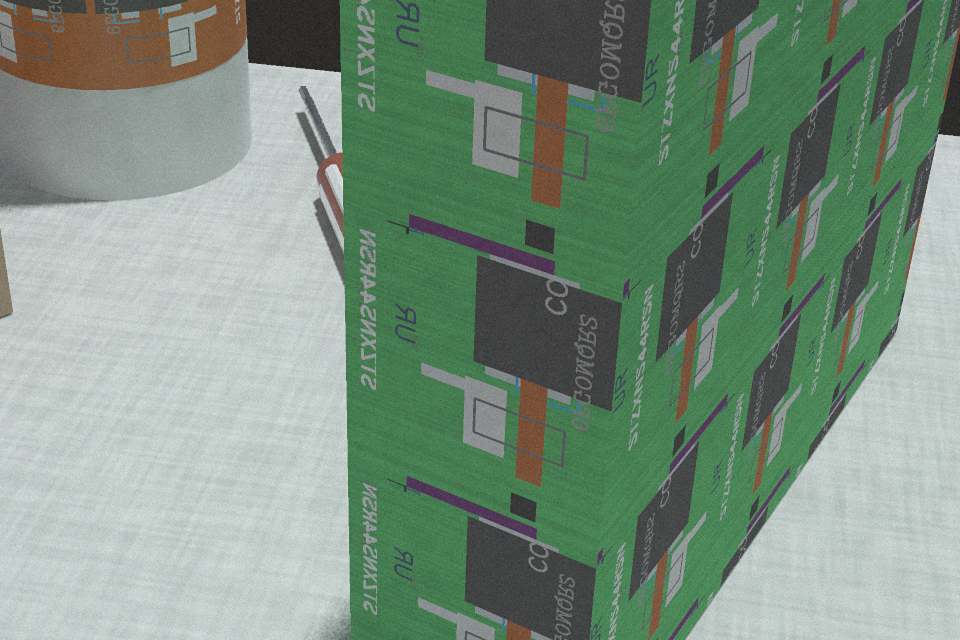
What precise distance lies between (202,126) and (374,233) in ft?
0.865

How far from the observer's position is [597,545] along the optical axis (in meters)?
0.283

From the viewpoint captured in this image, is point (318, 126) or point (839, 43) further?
point (318, 126)

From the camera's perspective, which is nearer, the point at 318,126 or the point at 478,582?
the point at 478,582

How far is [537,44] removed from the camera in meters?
0.240

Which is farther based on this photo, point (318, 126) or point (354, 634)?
point (318, 126)

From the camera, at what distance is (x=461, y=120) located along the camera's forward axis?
255 mm

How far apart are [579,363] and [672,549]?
0.077 metres

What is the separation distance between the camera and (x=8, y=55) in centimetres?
50.6

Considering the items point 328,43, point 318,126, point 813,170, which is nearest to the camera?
point 813,170

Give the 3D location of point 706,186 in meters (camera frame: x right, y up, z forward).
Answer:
(0.039, 0.023, 0.274)

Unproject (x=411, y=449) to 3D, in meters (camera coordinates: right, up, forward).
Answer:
(-0.013, -0.024, 0.297)

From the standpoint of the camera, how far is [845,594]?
375mm

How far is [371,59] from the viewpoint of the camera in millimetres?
258

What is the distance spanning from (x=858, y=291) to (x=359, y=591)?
16.1cm

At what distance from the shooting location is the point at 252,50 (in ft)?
3.152

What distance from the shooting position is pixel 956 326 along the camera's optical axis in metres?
0.475

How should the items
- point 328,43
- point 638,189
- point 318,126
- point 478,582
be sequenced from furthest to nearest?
point 328,43 → point 318,126 → point 478,582 → point 638,189

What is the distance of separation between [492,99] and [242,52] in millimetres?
303

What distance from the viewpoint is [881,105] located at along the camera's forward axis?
14.46 inches

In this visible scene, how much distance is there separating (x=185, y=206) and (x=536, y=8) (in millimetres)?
304

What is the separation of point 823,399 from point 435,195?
0.591 ft

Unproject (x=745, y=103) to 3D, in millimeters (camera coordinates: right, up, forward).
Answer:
(47, 38, 279)
